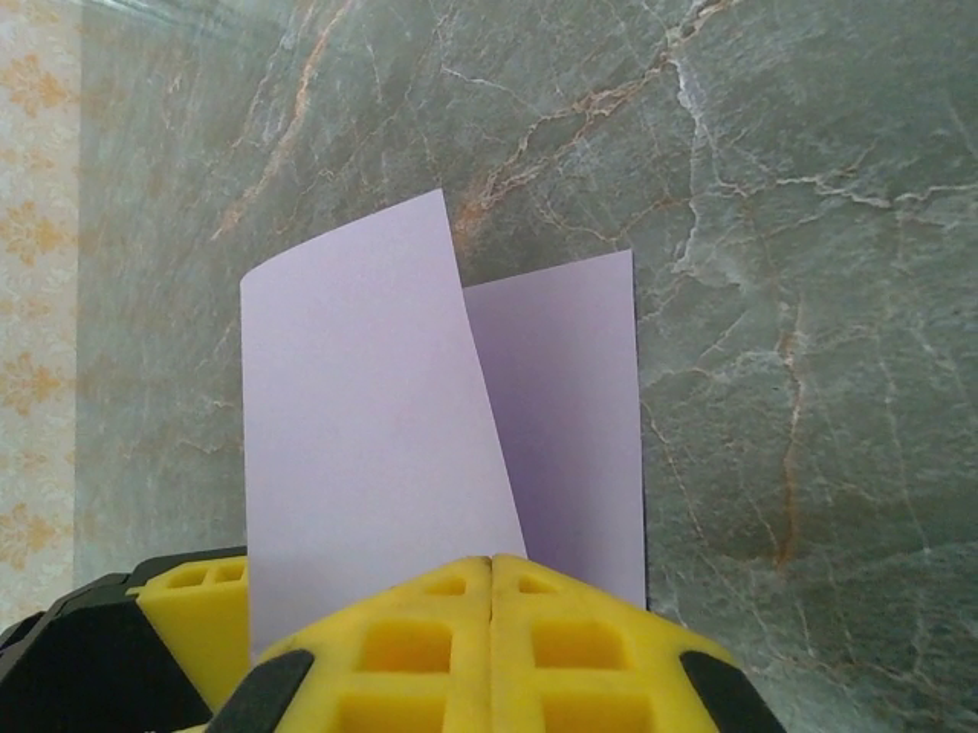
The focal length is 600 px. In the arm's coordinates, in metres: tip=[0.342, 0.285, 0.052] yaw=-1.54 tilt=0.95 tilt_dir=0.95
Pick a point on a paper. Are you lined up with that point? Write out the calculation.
Paper: pixel (552, 329)
Going straight down, the gripper lands at: (623, 549)
Offset right in the picture ≈ -0.017 m
Offset up in the picture ≈ 0.045 m
Picture right, in the arm's axes = (cos(yaw), sin(yaw)) = (cos(-1.54), sin(-1.54)) = (0.031, -1.000)
Picture up, in the arm's axes = (-sin(yaw), cos(yaw)) = (1.000, 0.031)
Move = offset right × picture right + offset up × picture up = -0.017 × (0.031, -1.000) + 0.045 × (1.000, 0.031) = (0.044, 0.018) m
Goal = tip + move = (0.342, 0.285) + (0.044, 0.018) = (0.386, 0.303) m
Distance to move = √(0.044² + 0.018²) = 0.048 m
Lined up (within 0.02 m)? 0.048 ≥ 0.02, so no
